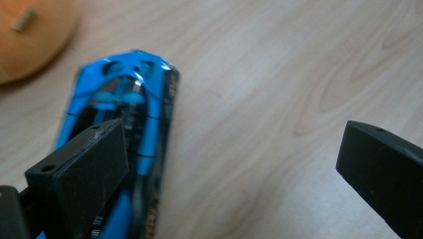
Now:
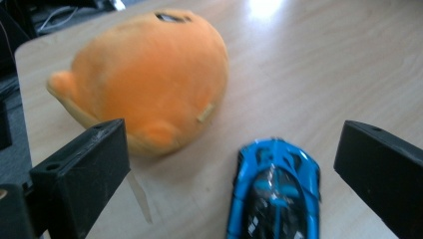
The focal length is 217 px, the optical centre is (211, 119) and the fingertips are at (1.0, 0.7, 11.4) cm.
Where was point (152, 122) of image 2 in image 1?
out of view
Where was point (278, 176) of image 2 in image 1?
[124, 84]
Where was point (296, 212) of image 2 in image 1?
[134, 115]
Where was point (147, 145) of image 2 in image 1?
out of view
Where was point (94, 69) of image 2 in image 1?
out of view
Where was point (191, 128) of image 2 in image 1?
[9, 42]
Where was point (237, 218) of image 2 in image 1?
[67, 133]
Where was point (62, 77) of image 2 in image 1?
out of view
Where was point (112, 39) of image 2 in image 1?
out of view
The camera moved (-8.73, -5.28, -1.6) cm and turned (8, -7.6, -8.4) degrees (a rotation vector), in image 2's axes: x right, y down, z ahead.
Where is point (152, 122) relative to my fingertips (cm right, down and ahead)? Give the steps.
Same point in image 1: out of view, so can't triangulate
Depth by eye ≈ 16.1 cm
Right of the camera = (x - centre x) * depth / focal length = (152 - 211) * 16.1 / 217 = -4.4 cm
Down from the camera = (y - centre y) * depth / focal length = (122 - 119) * 16.1 / 217 = 0.2 cm
Offset = (right, down, depth) - fingertips = (-4.4, 0.2, 16.1) - (1.0, 0.7, 11.4) = (-5.4, -0.5, 4.7) cm
Would closing now pinch that exact spot? no
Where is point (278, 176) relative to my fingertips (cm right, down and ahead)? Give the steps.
Same point in image 1: (124, 84)
Lens distortion: small
Corrected for the turn = (124, 84) rotated by (-8, 7.6, 8.4) degrees = (160, 106)
Shift in x = 160 - 278 = -118 px
Pixels from centre = 160 - 211 = -51 px
Depth = (focal length * move right - pixels from centre * move ahead) / shift = (217 * (-8.73) - (-51) * (-1.6)) / (-118) = (-1894.41 - 81.6) / (-118) = -1976.01 / (-118) = 16.7 cm
Right of the camera = (x - centre x) * depth / focal length = (278 - 211) * 16.7 / 217 = 5.2 cm
Down from the camera = (y - centre y) * depth / focal length = (176 - 119) * 16.7 / 217 = 4.4 cm
Offset = (right, down, depth) - fingertips = (5.2, 4.4, 16.7) - (1.0, 0.7, 11.4) = (4.2, 3.7, 5.3) cm
Would closing now pinch that exact spot? no
